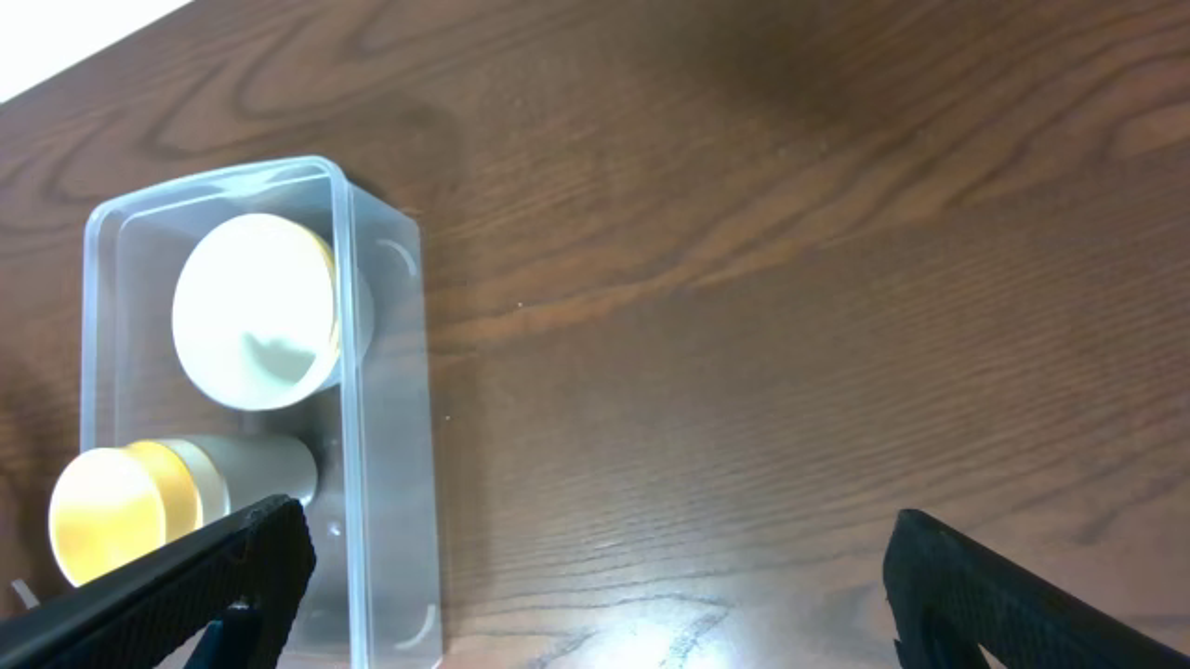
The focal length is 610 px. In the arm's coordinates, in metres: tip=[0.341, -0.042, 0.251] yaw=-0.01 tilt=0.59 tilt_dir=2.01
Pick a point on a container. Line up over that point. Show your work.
Container: at (369, 621)
Spot straight below the gripper: (719, 437)
Offset right in the picture ≈ -0.163 m
Offset up in the picture ≈ -0.088 m
Picture right, in the arm's axes = (cos(yaw), sin(yaw)) = (cos(-0.01), sin(-0.01)) = (1.000, -0.010)
Picture up, in the arm's axes = (-sin(yaw), cos(yaw)) = (0.010, 1.000)
Move = offset right × picture right + offset up × picture up = -0.163 × (1.000, -0.010) + (-0.088) × (0.010, 1.000) = (-0.164, -0.086) m
Target = tip + move = (0.341, -0.042) + (-0.164, -0.086) = (0.177, -0.128) m
Distance to move = √((-0.164)² + (-0.086)²) = 0.185 m
Already lined up (within 0.02 m)? 0.185 ≥ 0.02, so no
